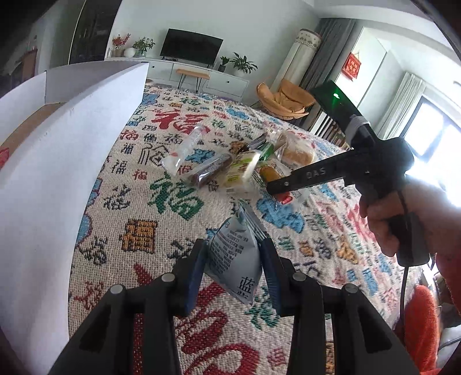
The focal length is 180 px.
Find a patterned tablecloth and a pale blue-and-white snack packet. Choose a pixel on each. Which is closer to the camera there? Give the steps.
Patterned tablecloth: pixel (138, 231), depth ≈ 15.0 cm
Pale blue-and-white snack packet: pixel (230, 245), depth ≈ 10.5 cm
Comparison: 10.5 < 15.0
Closer to the camera: pale blue-and-white snack packet
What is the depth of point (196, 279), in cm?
8.2
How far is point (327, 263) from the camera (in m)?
0.205
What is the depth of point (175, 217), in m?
0.177
